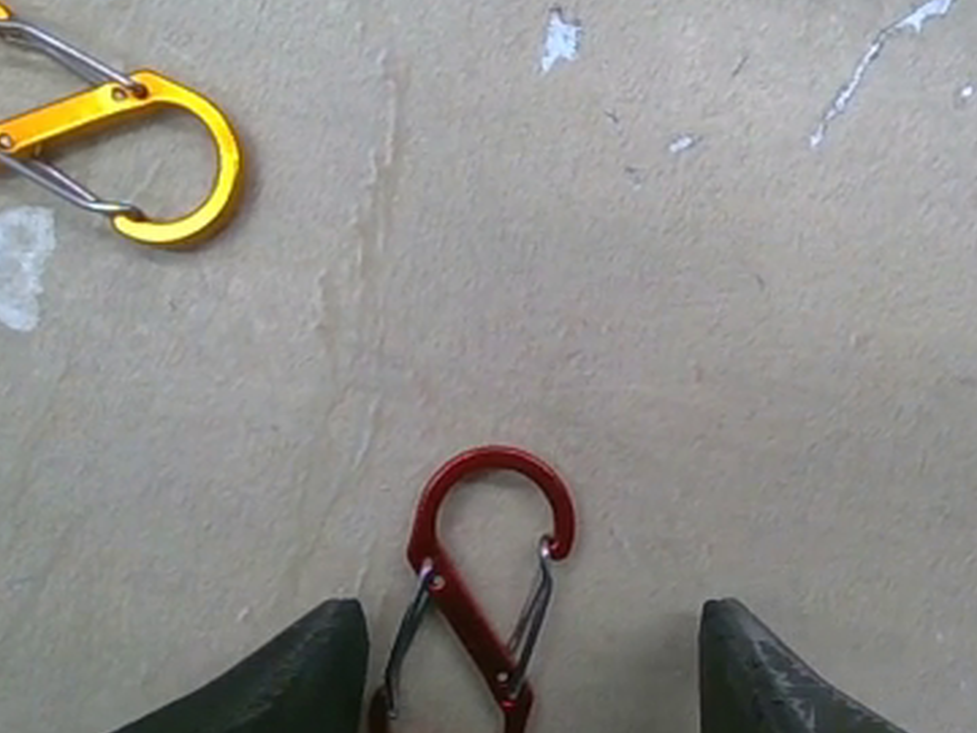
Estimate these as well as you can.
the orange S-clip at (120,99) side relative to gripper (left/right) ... Left.
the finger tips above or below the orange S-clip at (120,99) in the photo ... Below.
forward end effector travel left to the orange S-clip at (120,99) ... 2.0 in.
